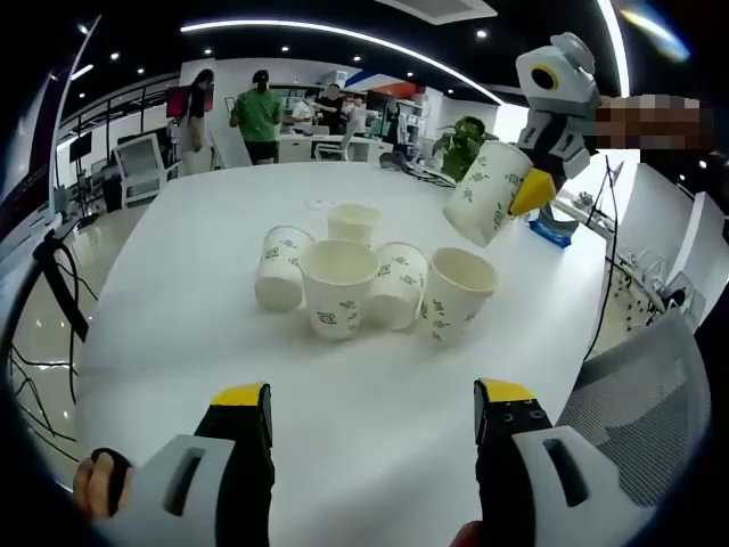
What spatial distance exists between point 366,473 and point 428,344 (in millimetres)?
153

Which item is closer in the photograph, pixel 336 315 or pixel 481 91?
pixel 336 315

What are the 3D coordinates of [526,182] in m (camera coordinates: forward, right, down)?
(0.164, 0.134, -0.077)

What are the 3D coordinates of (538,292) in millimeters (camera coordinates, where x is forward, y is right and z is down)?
(373, 316, 37)

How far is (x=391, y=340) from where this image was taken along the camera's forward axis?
9.85 inches

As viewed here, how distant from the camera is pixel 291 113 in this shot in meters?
3.966

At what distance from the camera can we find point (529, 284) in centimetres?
39.2

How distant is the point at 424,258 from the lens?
0.949 ft

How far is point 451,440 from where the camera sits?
0.160 m

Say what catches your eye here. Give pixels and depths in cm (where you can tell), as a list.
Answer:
- white bench (148, 296)
- tilted paper cup (485, 194): 18.1 cm

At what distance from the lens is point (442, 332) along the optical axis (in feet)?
0.753

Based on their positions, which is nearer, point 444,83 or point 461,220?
point 461,220

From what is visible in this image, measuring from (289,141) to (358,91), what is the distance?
2889 millimetres

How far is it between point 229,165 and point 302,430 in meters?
1.272

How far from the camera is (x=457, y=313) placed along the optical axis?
211mm

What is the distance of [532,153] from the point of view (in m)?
0.170

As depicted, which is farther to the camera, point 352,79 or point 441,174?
point 352,79

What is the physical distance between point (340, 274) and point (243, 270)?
0.168 meters
